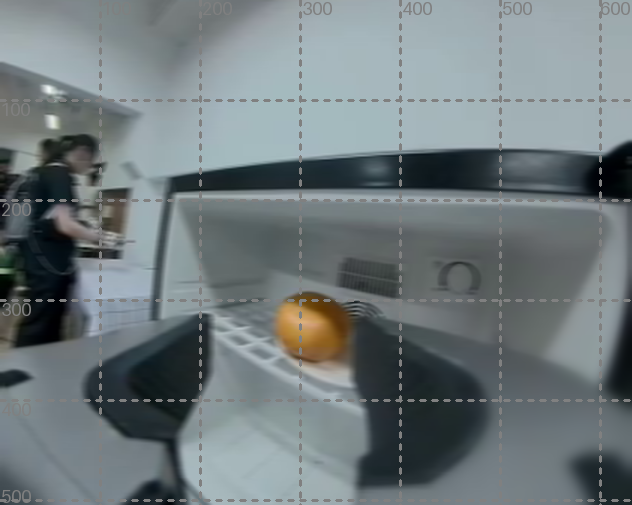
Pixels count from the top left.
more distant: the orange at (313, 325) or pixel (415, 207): orange at (313, 325)
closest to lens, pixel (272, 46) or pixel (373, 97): pixel (373, 97)
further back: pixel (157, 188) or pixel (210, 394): pixel (157, 188)
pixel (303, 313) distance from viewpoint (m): 0.204
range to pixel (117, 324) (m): 0.786
